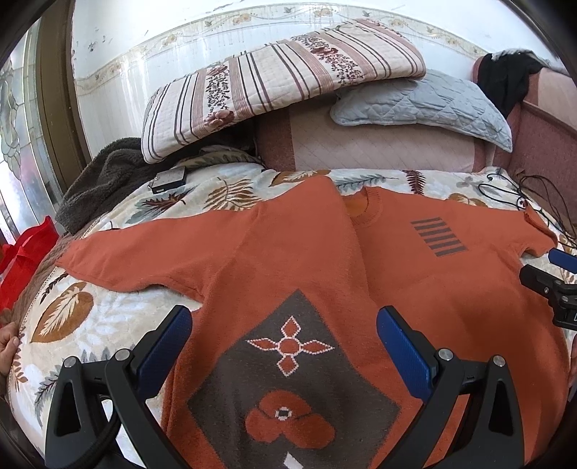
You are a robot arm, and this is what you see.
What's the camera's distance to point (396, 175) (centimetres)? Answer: 48.3
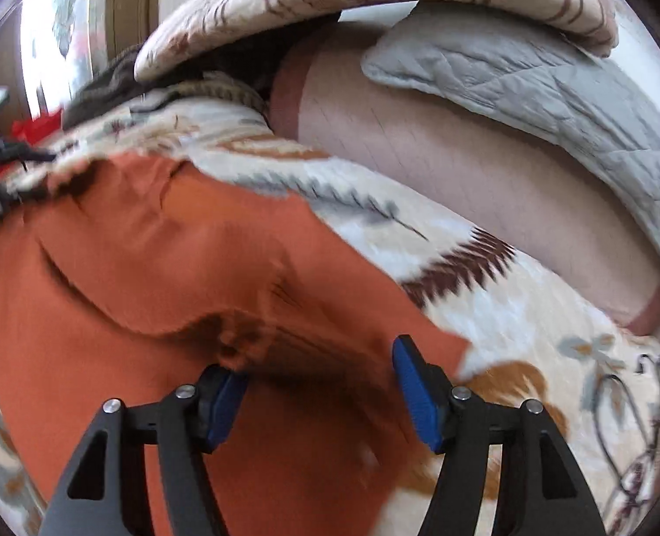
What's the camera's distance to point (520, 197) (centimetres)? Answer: 25.6
